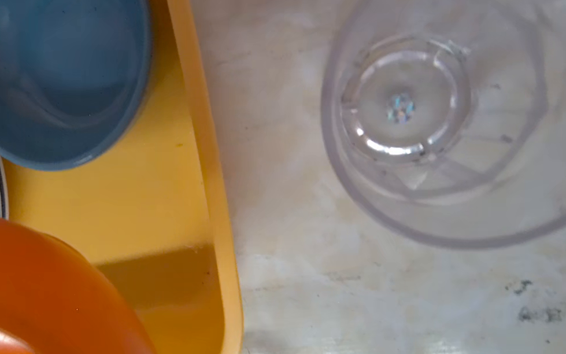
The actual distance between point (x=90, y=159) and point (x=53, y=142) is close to 3.5 centimeters.
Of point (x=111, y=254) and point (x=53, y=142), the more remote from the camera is point (x=111, y=254).
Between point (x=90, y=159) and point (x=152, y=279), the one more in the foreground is point (x=90, y=159).
